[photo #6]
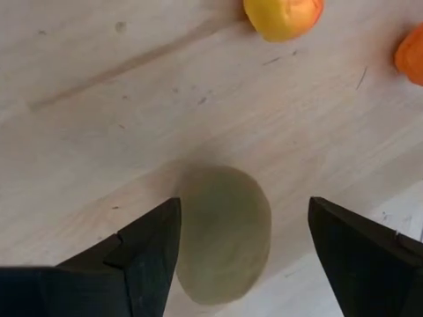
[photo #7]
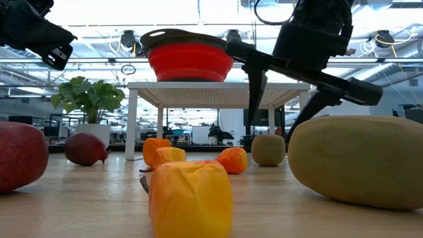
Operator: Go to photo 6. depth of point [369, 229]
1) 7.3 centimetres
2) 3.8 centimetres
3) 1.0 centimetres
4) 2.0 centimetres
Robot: 1
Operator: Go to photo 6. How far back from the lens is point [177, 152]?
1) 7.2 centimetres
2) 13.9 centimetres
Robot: 2
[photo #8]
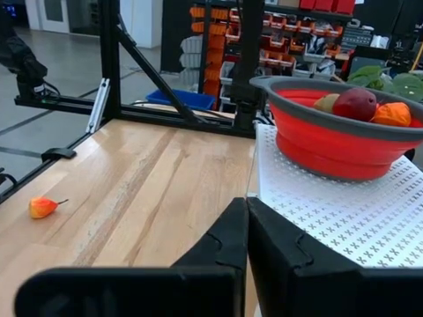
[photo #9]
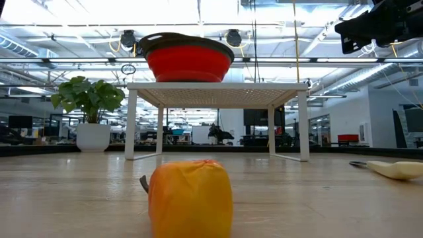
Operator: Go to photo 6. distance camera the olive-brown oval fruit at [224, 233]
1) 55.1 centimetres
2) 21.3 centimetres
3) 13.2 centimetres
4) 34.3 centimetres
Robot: 3
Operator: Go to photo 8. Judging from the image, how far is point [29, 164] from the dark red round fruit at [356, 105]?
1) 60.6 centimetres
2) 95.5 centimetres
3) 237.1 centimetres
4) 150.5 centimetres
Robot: 3
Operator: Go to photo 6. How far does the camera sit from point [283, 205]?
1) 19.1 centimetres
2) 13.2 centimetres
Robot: 1
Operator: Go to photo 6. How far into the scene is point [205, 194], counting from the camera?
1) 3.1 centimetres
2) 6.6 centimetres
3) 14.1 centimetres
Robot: 3
